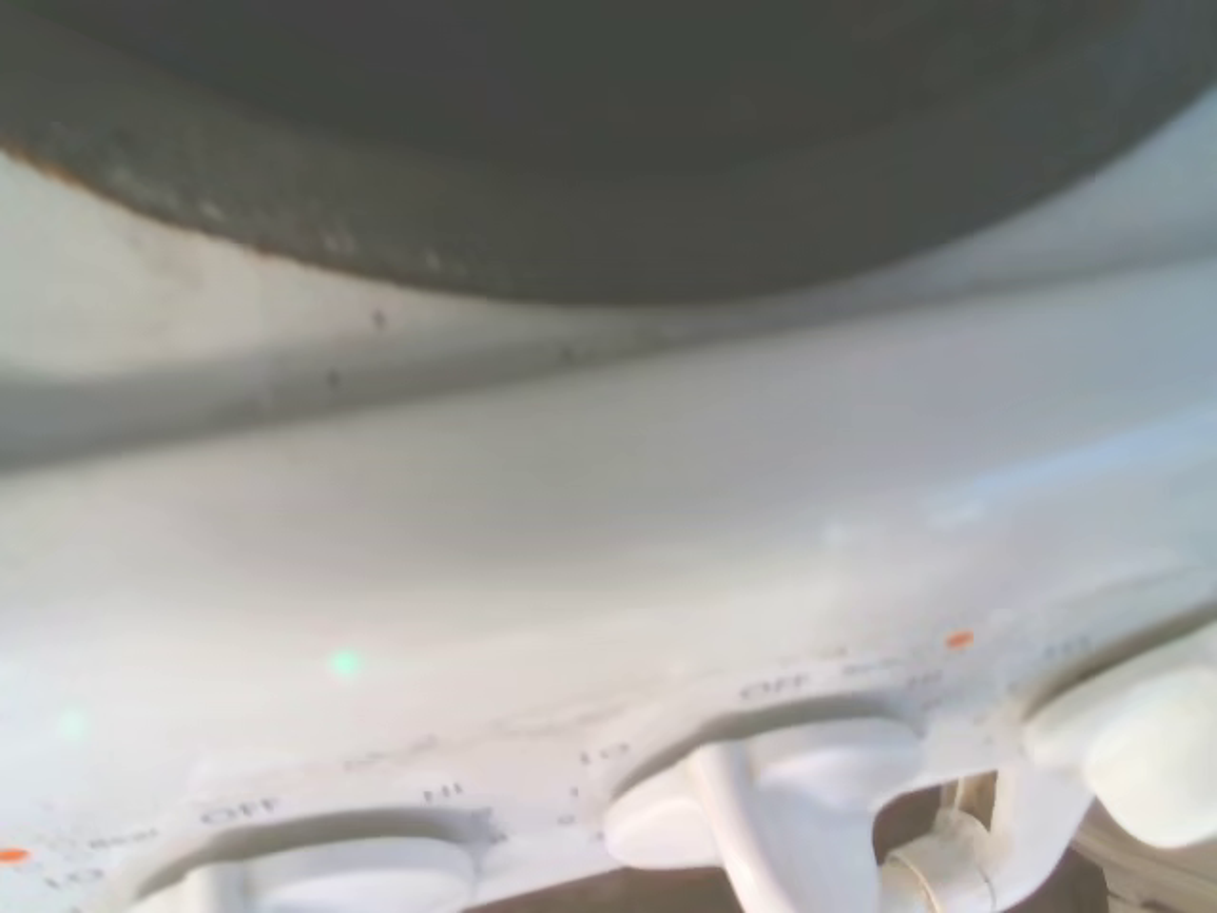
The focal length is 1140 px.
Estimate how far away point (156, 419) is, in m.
0.124
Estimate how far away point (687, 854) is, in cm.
17.3
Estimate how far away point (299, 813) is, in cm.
14.7
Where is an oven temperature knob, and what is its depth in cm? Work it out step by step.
Position in the image: (386, 874)
Endpoints: (185, 875), (474, 875)
Span in the image = 474 - 185 = 289 px
Physical span ~ 4.0 cm
Distance from the camera = focal length * physical span / span in the image = 1140 * 4.0 / 289 = 15.8 cm
